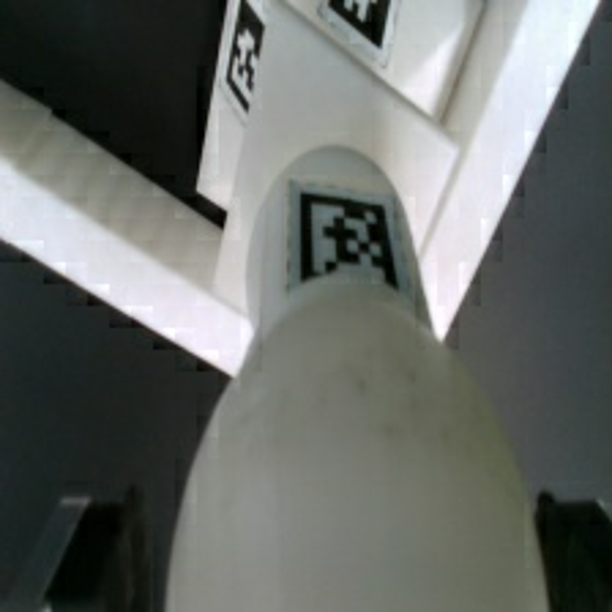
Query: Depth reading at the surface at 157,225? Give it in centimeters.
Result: 17.4 centimeters
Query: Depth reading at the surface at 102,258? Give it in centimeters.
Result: 16.6 centimeters
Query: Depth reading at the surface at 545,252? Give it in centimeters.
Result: 20.2 centimeters
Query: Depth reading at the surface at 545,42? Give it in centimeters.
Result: 14.1 centimeters
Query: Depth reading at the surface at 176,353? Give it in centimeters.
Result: 22.2 centimeters
